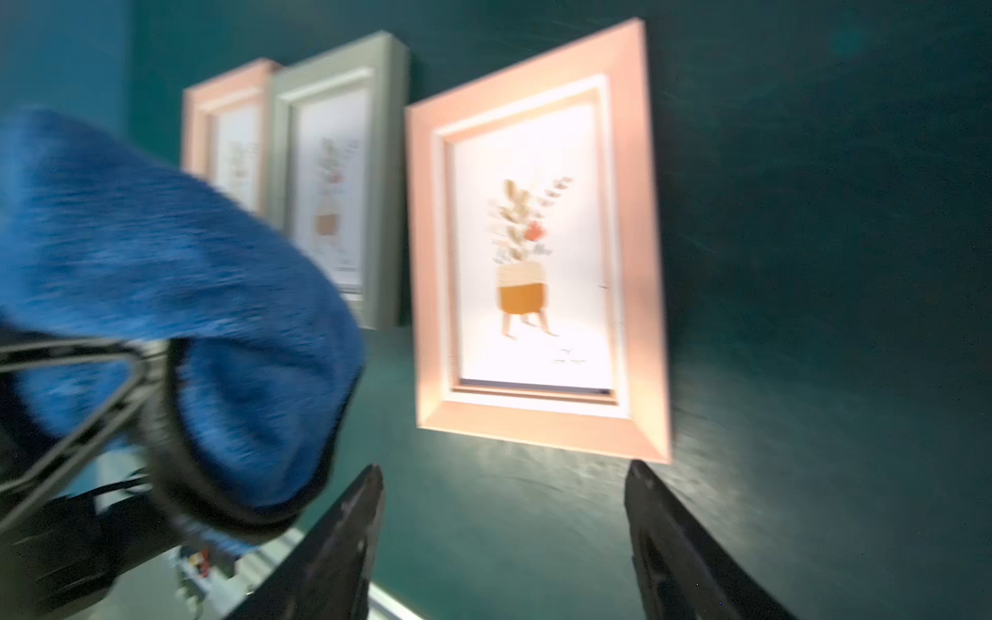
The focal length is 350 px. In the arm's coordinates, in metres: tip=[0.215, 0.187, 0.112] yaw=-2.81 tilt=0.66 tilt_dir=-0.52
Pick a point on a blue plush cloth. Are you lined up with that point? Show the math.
Blue plush cloth: pixel (132, 257)
Where the gripper would land if lowered straight down: (582, 410)
Gap right in the image ~ -0.113 m
Gap up in the image ~ 0.065 m
Image right, in the arm's axes = (cos(yaw), sin(yaw)) = (cos(-2.81), sin(-2.81)) = (-0.946, -0.326)
Image up, in the arm's axes = (-sin(yaw), cos(yaw)) = (0.326, -0.946)
Move = gap right * image right + gap up * image up = -0.113 * (-0.946, -0.326) + 0.065 * (0.326, -0.946) = (0.128, -0.025) m
New position = tip + move = (0.215, 0.187) + (0.128, -0.025) = (0.343, 0.162) m
Length of the move = sqrt(0.128**2 + (-0.025)**2) = 0.130 m
Lined up (within 0.02 m)? 0.130 >= 0.02, so no
